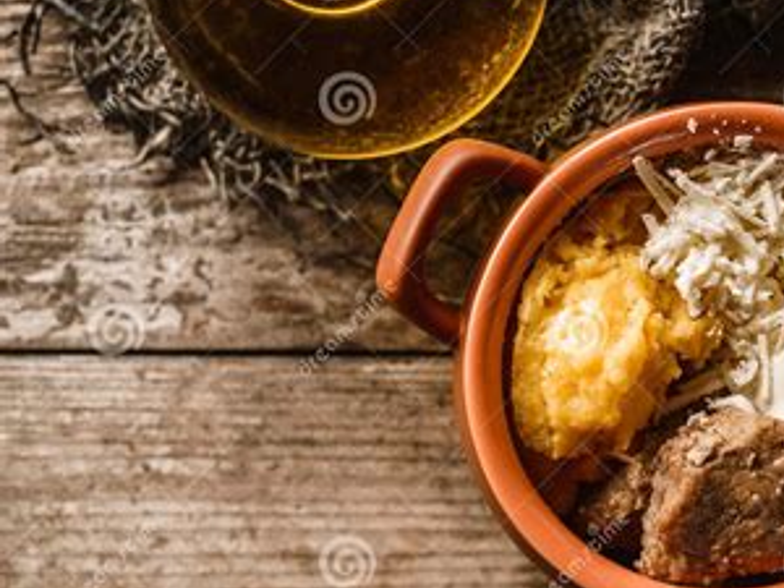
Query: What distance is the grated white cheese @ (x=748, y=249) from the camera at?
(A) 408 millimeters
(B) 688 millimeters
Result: (B) 688 millimeters
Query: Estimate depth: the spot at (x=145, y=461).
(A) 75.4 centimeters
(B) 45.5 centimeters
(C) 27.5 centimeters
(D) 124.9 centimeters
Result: (A) 75.4 centimeters
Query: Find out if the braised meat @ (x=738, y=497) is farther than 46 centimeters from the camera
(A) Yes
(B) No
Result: (A) Yes
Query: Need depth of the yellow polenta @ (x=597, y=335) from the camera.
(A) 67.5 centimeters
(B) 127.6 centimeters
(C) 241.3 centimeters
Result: (A) 67.5 centimeters
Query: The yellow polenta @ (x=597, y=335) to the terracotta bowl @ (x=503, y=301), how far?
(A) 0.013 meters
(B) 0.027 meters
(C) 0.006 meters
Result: (B) 0.027 meters
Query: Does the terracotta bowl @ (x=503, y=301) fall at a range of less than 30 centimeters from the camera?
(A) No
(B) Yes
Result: (A) No
